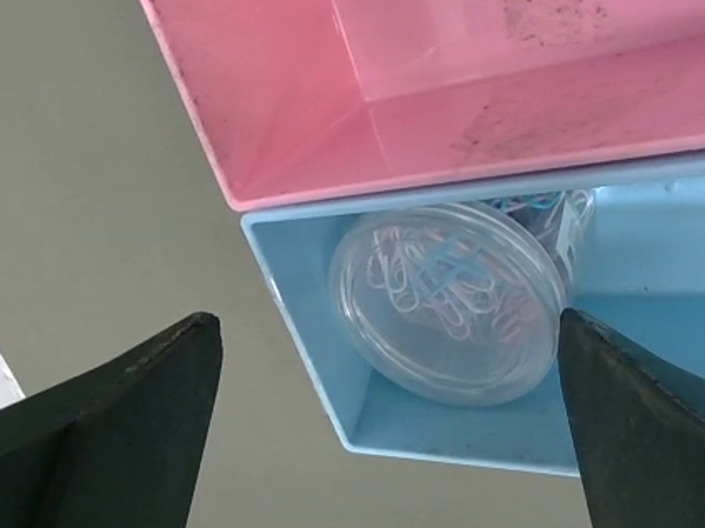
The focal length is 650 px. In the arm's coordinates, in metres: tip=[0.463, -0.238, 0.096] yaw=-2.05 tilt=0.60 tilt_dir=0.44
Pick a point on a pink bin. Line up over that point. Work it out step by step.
Pink bin: pixel (382, 17)
Spot straight below the gripper: (431, 278)
Error right in the picture ≈ -0.035 m
Error up in the picture ≈ 0.055 m
Picture right, in the arm's axes = (cos(yaw), sin(yaw)) = (cos(-2.05), sin(-2.05)) = (-0.461, -0.887)
Picture up, in the arm's axes = (-sin(yaw), cos(yaw)) = (0.887, -0.461)
Move = error right * picture right + error up * picture up = -0.035 * (-0.461, -0.887) + 0.055 * (0.887, -0.461) = (0.065, 0.006) m
Target = tip + move = (0.463, -0.238) + (0.065, 0.006) = (0.528, -0.232) m
Distance to move = sqrt(0.065^2 + 0.006^2) = 0.065 m
Lined up before moving (within 0.02 m)? 0.065 >= 0.02, so no
